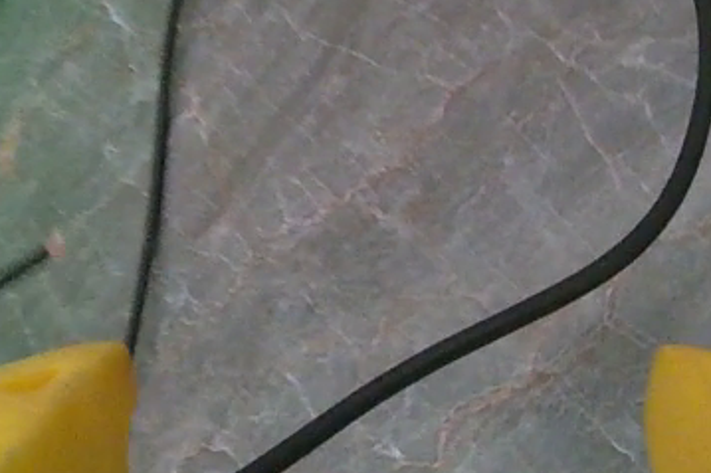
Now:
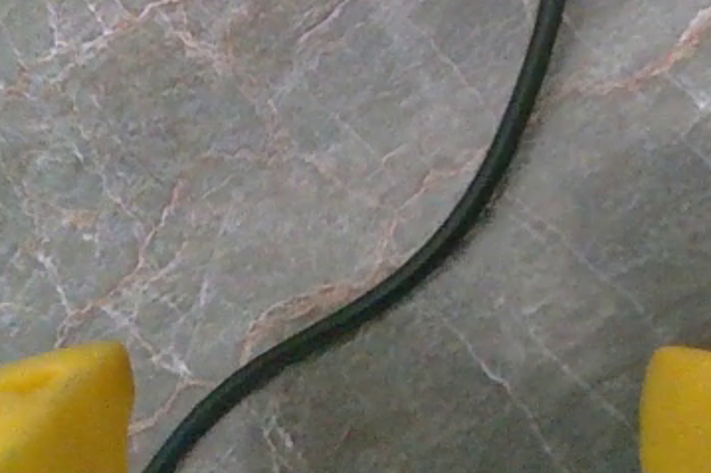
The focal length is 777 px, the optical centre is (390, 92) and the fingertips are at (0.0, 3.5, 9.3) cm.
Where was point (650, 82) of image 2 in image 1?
[708, 229]
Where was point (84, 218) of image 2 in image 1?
[317, 347]
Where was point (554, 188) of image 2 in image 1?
[649, 310]
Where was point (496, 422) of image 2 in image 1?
out of view
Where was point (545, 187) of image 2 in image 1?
[643, 309]
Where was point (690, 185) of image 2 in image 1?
out of view
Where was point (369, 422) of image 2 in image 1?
out of view
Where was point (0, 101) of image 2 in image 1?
[250, 265]
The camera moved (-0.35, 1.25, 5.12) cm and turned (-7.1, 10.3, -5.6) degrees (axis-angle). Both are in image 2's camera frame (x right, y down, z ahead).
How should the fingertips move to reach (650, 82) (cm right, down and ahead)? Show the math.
Match in image 1: (708, 229)
Lens distortion: small
Corrected for the turn = (708, 229) rotated by (7.1, -10.3, 5.6) degrees = (542, 148)
Parallax in x = 542 - 650 = -108 px
Pixels from centre = 542 - 390 = 152 px
Depth = (focal length * move right - pixels from centre * move ahead) / parallax = (777 * (-0.35) - 152 * 5.12) / (-108) = (-271.95 - 778.24) / (-108) = -1050.19 / (-108) = 9.7 cm
Right of the camera = (x - centre x) * depth / focal length = (650 - 390) * 9.7 / 777 = 3.2 cm
Down from the camera = (y - centre y) * depth / focal length = (82 - 92) * 9.7 / 777 = -0.1 cm
Offset = (right, down, depth) - fingertips = (3.2, -0.1, 9.7) - (0.0, 3.5, 9.3) = (3.2, -3.6, 0.4) cm
Between the fingers? no
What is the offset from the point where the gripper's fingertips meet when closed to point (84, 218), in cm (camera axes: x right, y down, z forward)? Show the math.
Match in image 1: (317, 347)
Lens distortion: small
Corrected for the turn = (317, 347) rotated by (7.1, -10.3, 5.6) degrees = (156, 236)
Parallax in x = 156 - 84 = 72 px
Pixels from centre = 156 - 390 = -234 px
Depth = (focal length * move right - pixels from centre * move ahead) / parallax = (777 * (-0.35) - (-234) * 5.12) / 72 = (-271.95 - (-1198.08)) / 72 = 926.13 / 72 = 12.9 cm
Right of the camera = (x - centre x) * depth / focal length = (84 - 390) * 12.9 / 777 = -5.1 cm
Down from the camera = (y - centre y) * depth / focal length = (218 - 92) * 12.9 / 777 = 2.1 cm
Offset = (right, down, depth) - fingertips = (-5.1, 2.1, 12.9) - (0.0, 3.5, 9.3) = (-5.1, -1.4, 3.6) cm
Between the fingers? no
